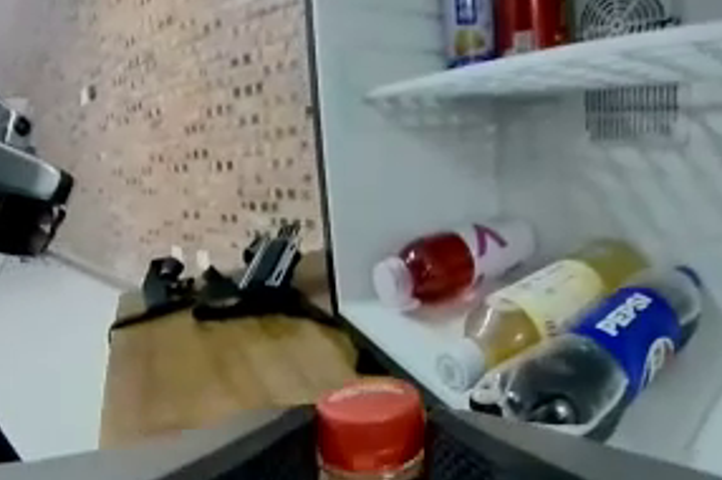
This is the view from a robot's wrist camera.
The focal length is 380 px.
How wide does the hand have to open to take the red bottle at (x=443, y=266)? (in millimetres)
It's about 61 mm across.

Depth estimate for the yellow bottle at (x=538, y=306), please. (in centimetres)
Estimated at 23.0 cm.

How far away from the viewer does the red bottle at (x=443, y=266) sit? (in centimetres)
About 35.1 cm from the camera.

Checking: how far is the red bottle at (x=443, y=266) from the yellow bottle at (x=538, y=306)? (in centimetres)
Somewhere around 12.9 cm.

